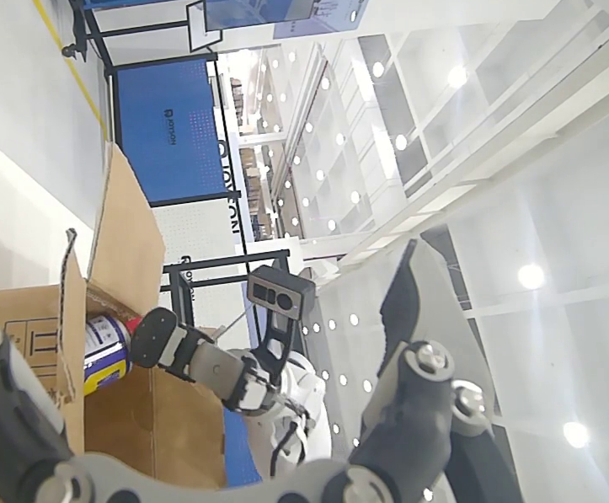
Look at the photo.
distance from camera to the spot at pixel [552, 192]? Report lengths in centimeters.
about 500.0 centimeters
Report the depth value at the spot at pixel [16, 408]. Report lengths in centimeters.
about 6.1 centimeters
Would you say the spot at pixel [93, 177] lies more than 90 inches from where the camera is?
yes
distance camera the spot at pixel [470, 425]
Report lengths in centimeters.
about 8.8 centimeters
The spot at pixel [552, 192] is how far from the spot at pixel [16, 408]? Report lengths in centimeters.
about 568.9 centimeters
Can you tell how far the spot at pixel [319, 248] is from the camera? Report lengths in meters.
about 6.134 meters
